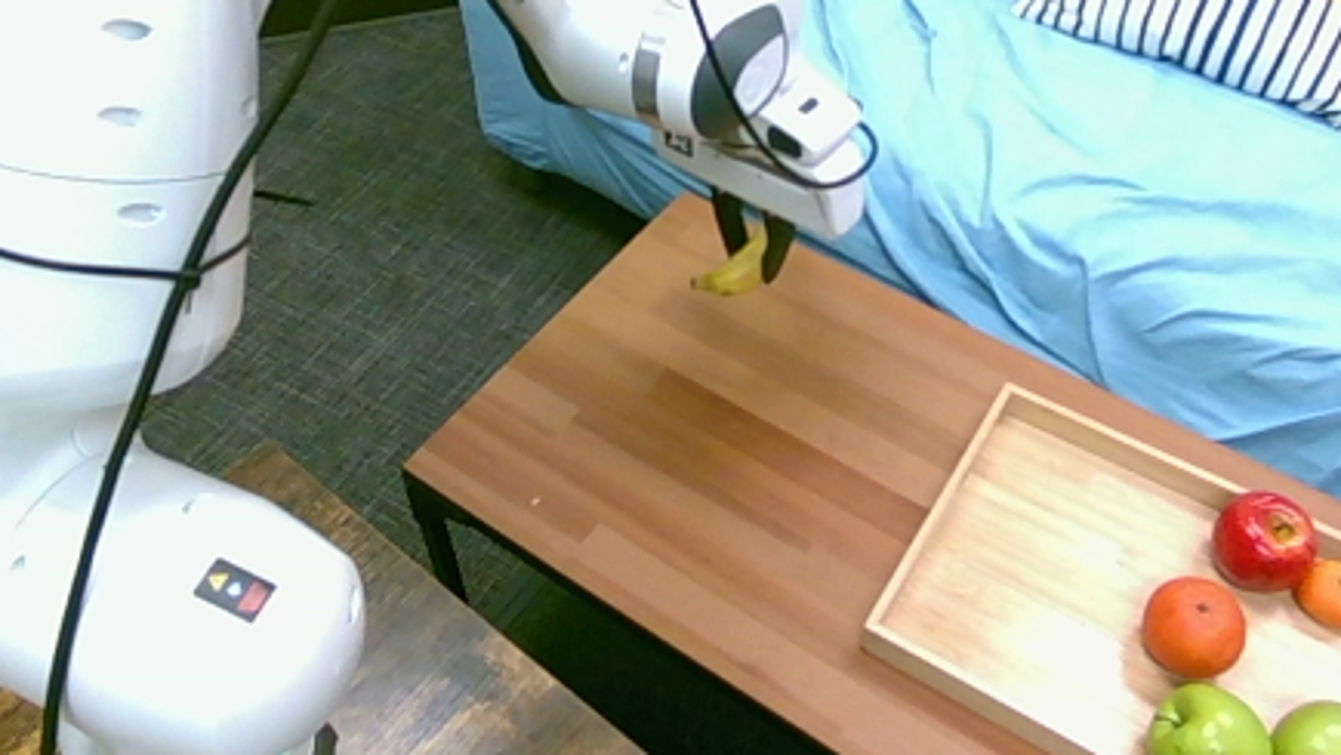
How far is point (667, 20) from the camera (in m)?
0.816
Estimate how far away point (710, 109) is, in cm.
81.4
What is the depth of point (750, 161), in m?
0.986
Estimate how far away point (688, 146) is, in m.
1.031
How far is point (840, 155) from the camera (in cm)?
93.1
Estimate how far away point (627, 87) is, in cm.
83.4
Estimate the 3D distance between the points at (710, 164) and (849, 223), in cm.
13.4
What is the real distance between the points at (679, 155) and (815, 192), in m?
0.148
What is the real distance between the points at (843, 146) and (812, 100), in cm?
4.3
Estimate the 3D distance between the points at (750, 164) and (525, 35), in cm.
24.0
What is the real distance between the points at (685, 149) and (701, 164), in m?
0.019
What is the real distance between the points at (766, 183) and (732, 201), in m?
0.064
